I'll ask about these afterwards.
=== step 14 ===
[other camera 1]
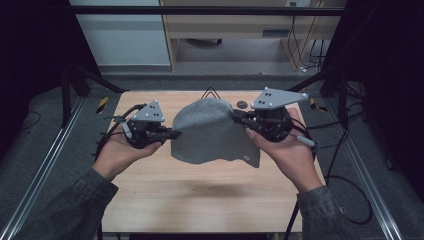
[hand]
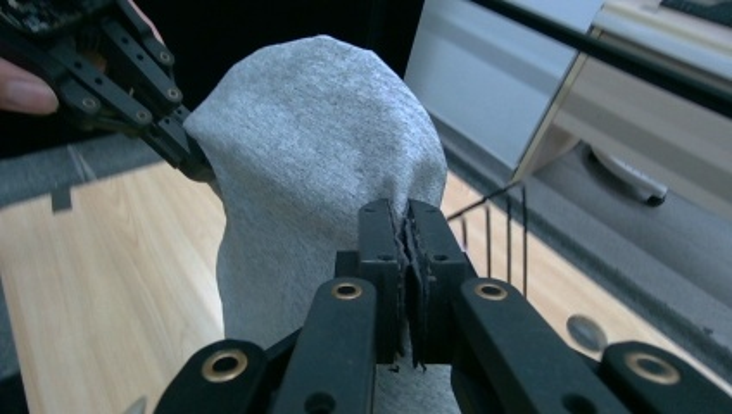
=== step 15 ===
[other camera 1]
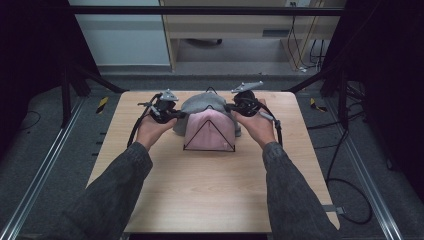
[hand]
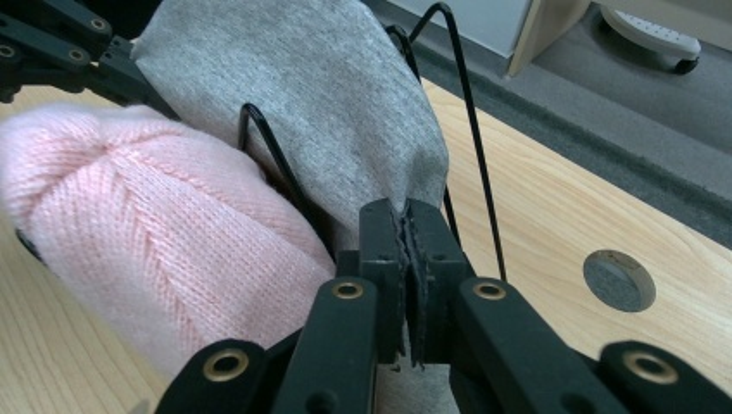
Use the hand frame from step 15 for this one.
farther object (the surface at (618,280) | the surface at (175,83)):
The surface at (618,280).
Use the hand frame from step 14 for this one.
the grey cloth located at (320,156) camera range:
0.13 metres.
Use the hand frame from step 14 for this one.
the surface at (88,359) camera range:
0.36 metres.
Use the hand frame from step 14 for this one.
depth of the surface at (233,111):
0.16 metres.
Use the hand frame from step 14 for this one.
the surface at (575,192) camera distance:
1.66 metres.
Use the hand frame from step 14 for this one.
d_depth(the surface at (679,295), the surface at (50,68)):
1.14 metres.
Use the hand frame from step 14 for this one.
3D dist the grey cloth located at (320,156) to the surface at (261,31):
1.49 metres.
